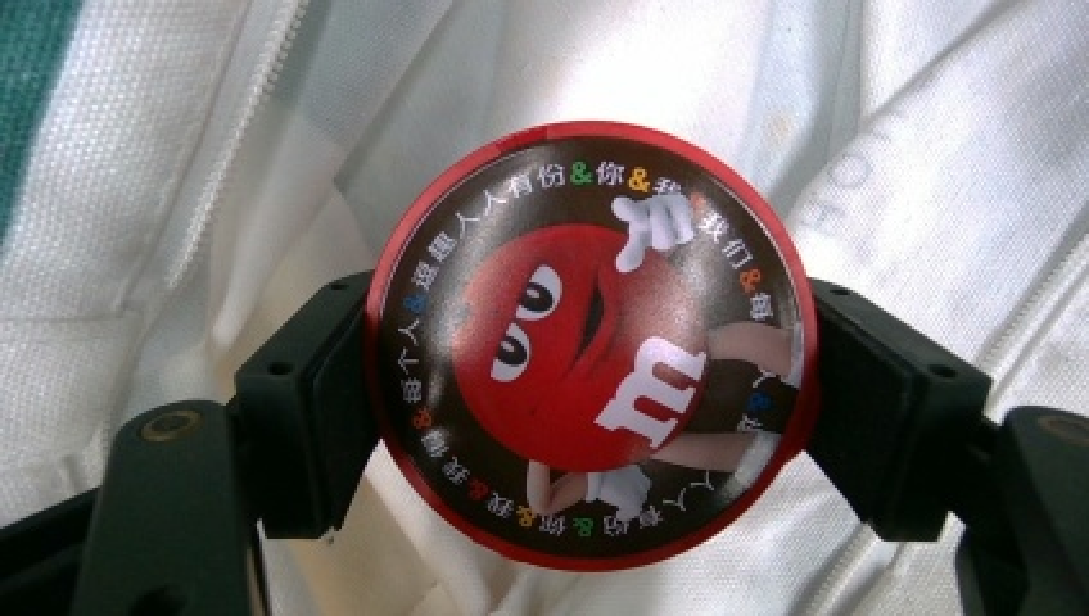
Tell me if the red cartoon-printed lid is wider than 2.4 cm. Answer yes or no. Answer: Yes.
What is the distance between the camera and the red cartoon-printed lid (cm)? Answer: 7.0 cm.
